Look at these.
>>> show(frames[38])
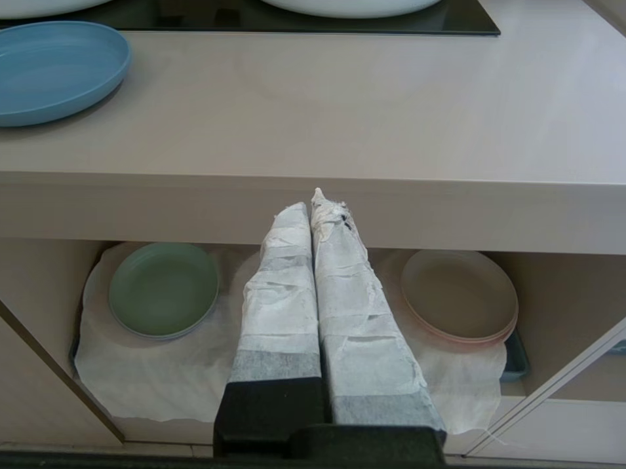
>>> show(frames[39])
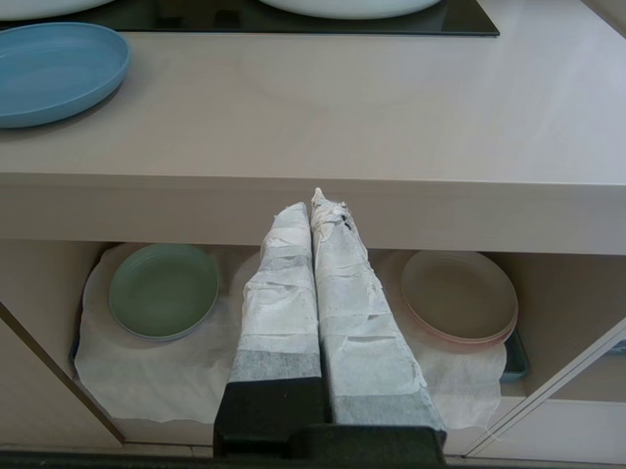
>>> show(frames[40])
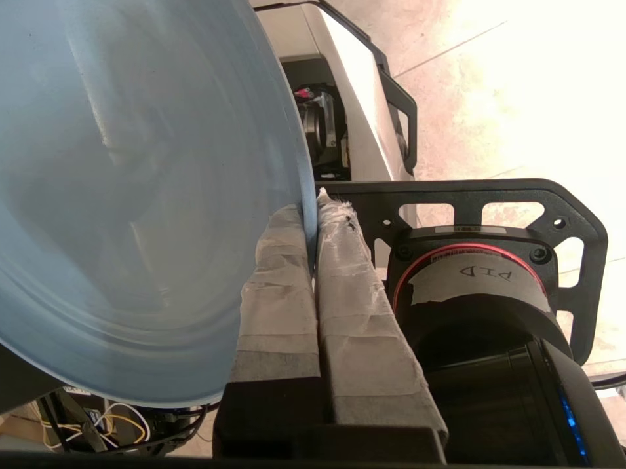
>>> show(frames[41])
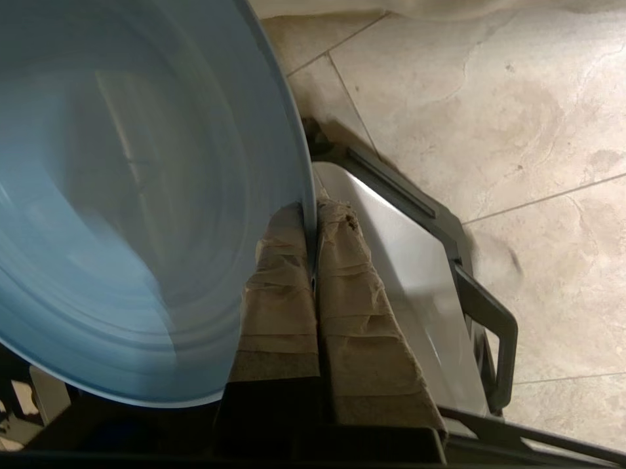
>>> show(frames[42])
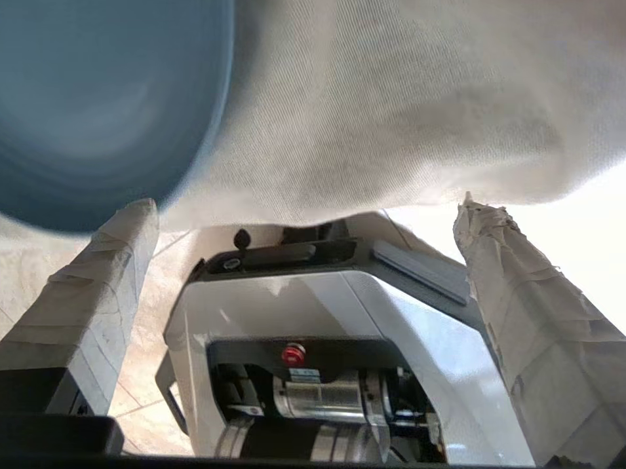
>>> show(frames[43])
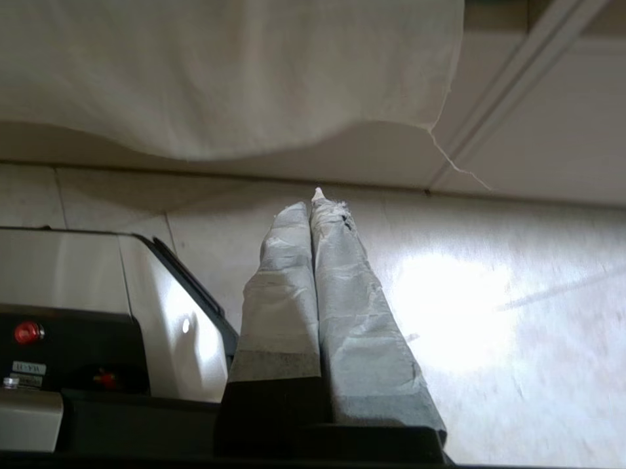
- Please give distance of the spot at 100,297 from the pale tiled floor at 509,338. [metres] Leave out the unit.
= 0.596
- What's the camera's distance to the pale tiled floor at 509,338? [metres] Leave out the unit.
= 0.678
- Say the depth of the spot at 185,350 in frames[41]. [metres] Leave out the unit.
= 0.185
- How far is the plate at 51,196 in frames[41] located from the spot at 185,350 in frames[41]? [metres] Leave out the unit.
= 0.094
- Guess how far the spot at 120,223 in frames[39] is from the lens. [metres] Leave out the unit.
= 0.365
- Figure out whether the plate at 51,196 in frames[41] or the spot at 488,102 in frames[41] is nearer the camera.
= plate at 51,196 in frames[41]
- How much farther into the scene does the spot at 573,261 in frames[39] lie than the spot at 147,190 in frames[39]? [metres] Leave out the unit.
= 0.279
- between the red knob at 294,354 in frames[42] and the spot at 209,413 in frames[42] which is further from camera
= spot at 209,413 in frames[42]
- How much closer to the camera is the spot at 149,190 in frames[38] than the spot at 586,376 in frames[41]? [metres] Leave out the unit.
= 0.392
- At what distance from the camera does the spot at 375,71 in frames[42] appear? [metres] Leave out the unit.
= 0.156
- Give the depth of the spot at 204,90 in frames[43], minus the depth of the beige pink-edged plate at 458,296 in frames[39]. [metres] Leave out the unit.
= -0.419
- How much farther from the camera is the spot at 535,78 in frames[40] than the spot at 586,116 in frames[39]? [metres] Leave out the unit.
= 0.554
